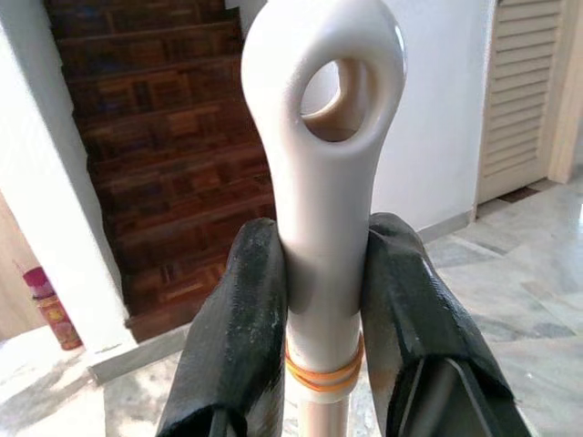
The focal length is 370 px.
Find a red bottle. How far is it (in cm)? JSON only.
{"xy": [54, 310], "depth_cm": 108.8}
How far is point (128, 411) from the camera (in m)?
0.941
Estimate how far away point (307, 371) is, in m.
0.103
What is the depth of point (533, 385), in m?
0.865
